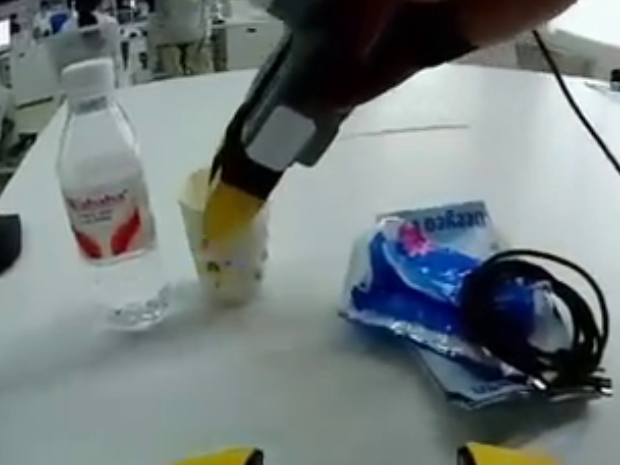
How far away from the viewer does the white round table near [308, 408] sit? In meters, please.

0.227 m

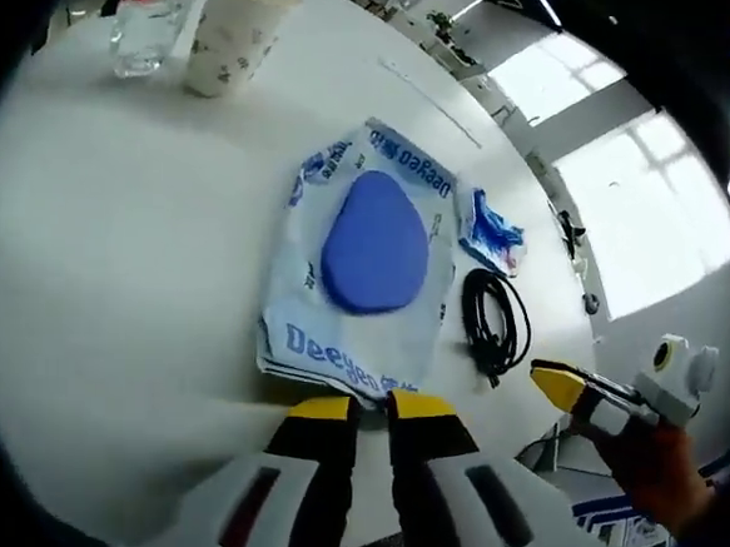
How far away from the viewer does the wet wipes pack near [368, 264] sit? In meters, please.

0.153 m

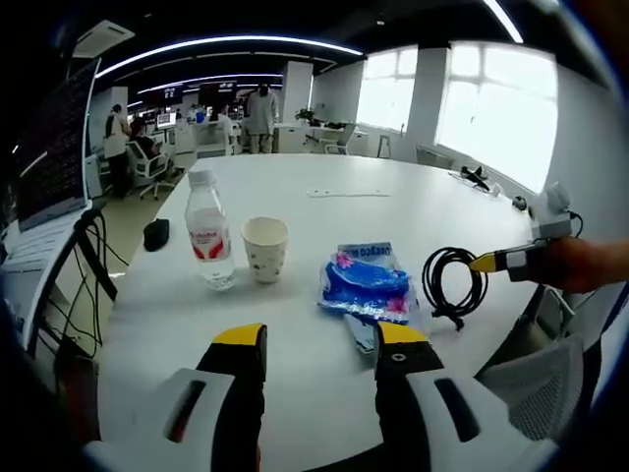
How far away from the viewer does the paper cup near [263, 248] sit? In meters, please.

0.257 m

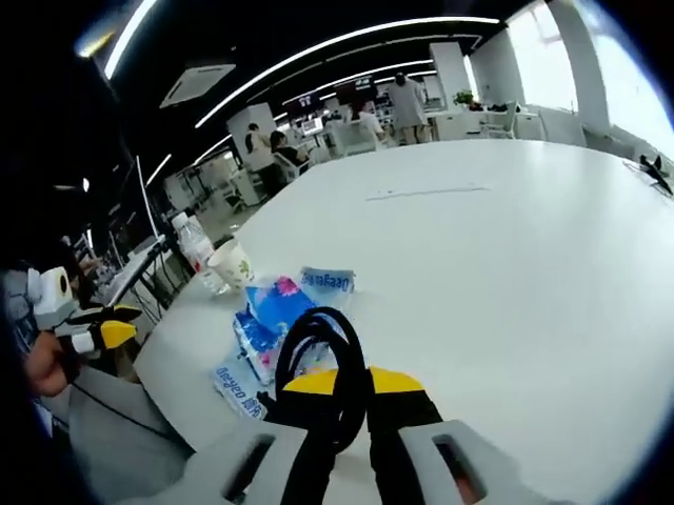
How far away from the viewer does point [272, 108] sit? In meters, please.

3.913 m

